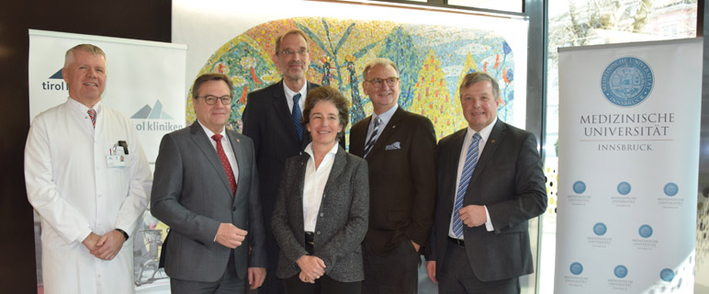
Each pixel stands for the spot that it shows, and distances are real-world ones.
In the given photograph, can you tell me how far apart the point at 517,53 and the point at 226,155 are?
11.4 feet

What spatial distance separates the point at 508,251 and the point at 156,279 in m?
2.64

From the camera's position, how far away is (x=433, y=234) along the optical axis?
306cm

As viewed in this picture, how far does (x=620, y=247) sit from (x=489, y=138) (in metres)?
1.28

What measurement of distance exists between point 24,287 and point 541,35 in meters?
5.27

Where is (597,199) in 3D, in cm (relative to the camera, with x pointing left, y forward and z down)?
(-167, 329, 36)

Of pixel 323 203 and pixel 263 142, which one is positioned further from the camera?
pixel 263 142

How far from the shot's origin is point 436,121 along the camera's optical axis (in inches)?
186

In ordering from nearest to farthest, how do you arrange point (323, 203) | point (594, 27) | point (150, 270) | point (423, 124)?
point (323, 203) → point (423, 124) → point (150, 270) → point (594, 27)

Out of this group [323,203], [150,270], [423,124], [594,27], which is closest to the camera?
[323,203]

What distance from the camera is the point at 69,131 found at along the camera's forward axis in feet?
9.04

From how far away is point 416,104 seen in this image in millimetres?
4680

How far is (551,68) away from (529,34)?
1.40 feet

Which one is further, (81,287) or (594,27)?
(594,27)

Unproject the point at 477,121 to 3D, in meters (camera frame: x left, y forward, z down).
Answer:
(-0.74, 2.91, -0.15)

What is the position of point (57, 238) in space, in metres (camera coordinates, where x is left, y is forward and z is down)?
(1.65, 2.67, 0.51)

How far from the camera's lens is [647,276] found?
3154mm

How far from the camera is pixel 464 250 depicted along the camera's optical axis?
2816 millimetres

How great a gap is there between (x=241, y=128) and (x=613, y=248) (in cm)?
303

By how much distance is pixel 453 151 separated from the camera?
305cm

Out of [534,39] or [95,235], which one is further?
[534,39]

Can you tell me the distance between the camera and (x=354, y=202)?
97.9 inches

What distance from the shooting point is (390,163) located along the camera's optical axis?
2.99 meters
